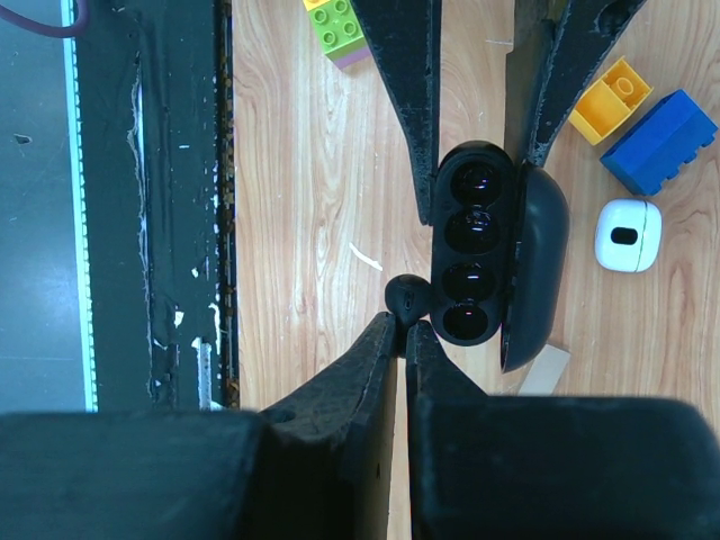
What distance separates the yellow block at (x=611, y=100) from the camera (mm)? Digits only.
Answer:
316
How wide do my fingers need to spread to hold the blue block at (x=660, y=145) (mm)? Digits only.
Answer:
43
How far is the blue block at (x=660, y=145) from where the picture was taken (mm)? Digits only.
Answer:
333
